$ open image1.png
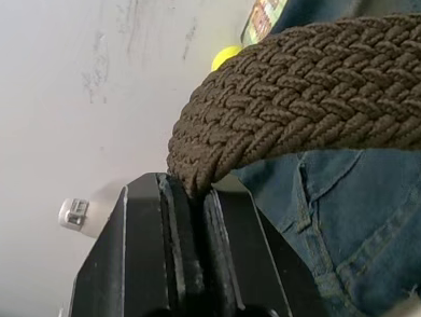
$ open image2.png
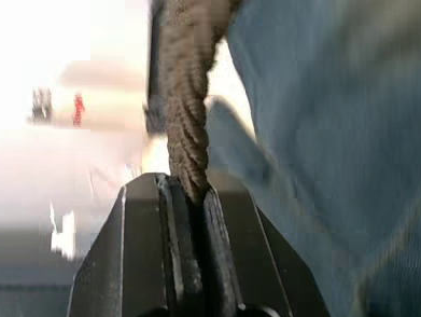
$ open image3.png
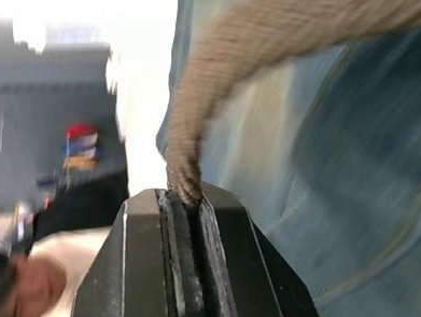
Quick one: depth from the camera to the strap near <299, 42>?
It's about 2.7 inches away.
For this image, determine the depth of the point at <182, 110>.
About 3.0 inches from the camera.
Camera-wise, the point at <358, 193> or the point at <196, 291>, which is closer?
The point at <196, 291> is nearer the lens.
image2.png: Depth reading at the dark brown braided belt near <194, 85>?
Around 3.1 inches.
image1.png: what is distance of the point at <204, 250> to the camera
About 2.8 inches.
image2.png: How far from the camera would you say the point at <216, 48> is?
The depth is 3.1 inches.
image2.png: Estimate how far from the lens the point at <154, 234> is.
Close to 2.6 inches.
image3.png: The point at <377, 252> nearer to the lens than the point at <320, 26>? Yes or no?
no
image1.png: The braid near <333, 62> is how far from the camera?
Estimated at 3.2 inches.
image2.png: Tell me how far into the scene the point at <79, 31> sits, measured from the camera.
Estimated at 25.1 inches.
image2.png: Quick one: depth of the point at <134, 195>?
It's roughly 2.9 inches from the lens.
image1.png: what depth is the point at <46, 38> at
About 25.1 inches from the camera.
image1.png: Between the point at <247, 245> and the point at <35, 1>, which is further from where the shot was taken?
The point at <35, 1> is deeper.
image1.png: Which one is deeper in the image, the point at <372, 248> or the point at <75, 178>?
I think the point at <75, 178>.
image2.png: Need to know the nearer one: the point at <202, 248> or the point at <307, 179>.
Going with the point at <202, 248>.
